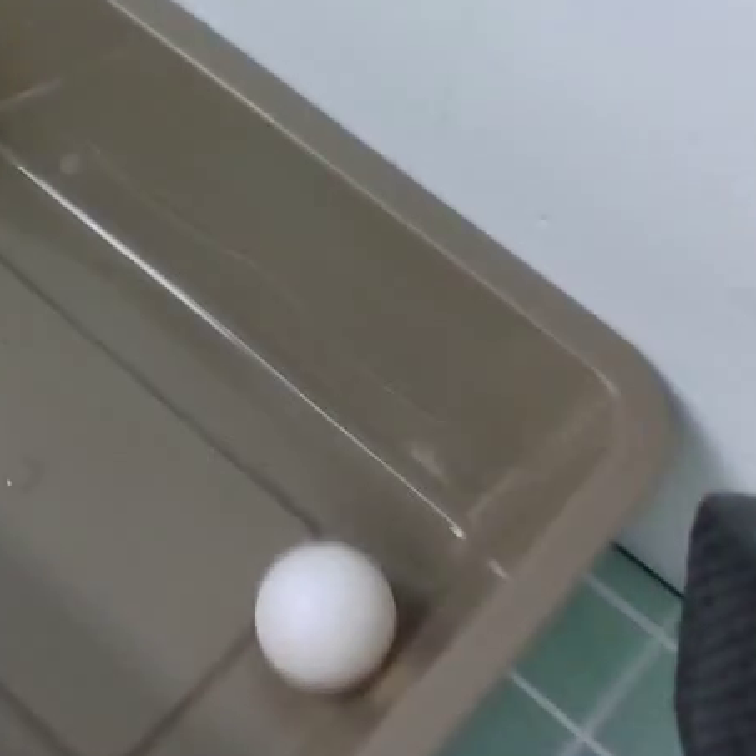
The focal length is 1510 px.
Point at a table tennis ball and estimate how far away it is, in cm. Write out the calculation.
Location: (324, 604)
Edges: (326, 541), (326, 691)
Size in the image = 691 - 541 = 150 px
True size ~ 4.0 cm
Depth = focal length * true size / size in the image = 1510 * 4.0 / 150 = 40.3 cm
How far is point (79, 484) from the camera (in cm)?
46.5
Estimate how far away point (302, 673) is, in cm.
41.4
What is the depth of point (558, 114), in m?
0.380
